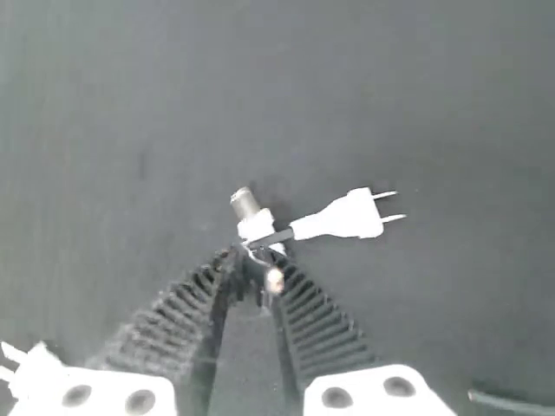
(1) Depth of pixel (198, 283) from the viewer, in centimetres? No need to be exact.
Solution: 11 centimetres
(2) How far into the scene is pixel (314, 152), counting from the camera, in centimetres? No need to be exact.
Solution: 20 centimetres
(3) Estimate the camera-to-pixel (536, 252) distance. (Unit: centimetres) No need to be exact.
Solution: 20 centimetres
